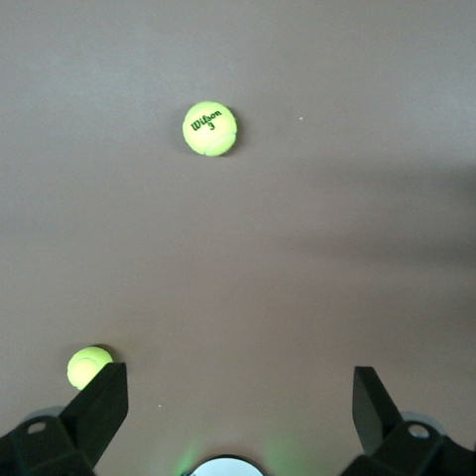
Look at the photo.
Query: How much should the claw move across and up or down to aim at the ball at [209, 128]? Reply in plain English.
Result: Correction is 0.059 m left and 0.176 m up.
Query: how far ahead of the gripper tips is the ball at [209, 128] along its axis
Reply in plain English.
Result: About 0.333 m.
